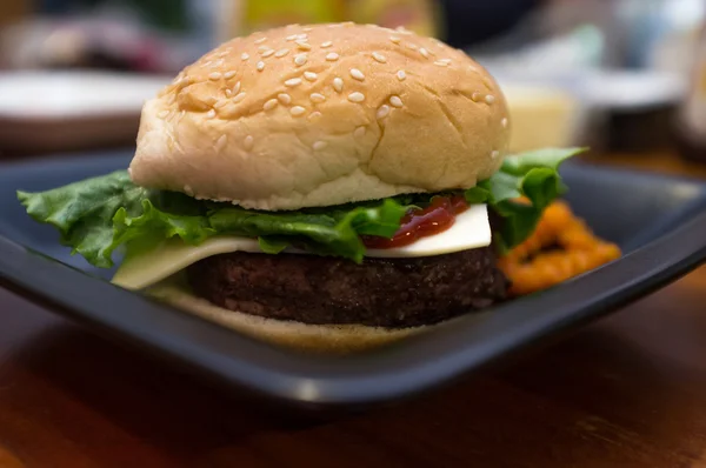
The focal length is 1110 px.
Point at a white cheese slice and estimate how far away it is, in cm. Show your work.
Pixel: (191, 254)
Edge pixels: (117, 272), (487, 229)
Size in the image = sqrt((487 - 117)^2 + (272 - 229)^2) = 372 px
Actual size ≈ 10.9 cm
Depth = focal length * actual size / size in the image = 1110 * 10.9 / 372 = 32.5 cm
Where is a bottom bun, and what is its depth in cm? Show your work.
Pixel: (282, 327)
Edge pixels: (146, 292), (424, 329)
Size in the image = sqrt((424 - 146)^2 + (329 - 292)^2) = 280 px
Actual size ≈ 8.0 cm
Depth = focal length * actual size / size in the image = 1110 * 8.0 / 280 = 31.7 cm
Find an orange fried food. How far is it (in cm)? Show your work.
Pixel: (555, 252)
Edge pixels: (505, 274), (594, 235)
Size in the image = sqrt((594 - 505)^2 + (274 - 235)^2) = 97 px
Actual size ≈ 3.4 cm
Depth = focal length * actual size / size in the image = 1110 * 3.4 / 97 = 38.9 cm
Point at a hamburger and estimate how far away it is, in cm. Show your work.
Pixel: (314, 188)
Edge pixels: (32, 212), (578, 151)
Size in the image = sqrt((578 - 32)^2 + (212 - 151)^2) = 549 px
Actual size ≈ 15.9 cm
Depth = focal length * actual size / size in the image = 1110 * 15.9 / 549 = 32.1 cm
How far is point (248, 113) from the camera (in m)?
0.314
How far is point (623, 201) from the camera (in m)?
0.429
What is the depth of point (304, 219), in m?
0.313
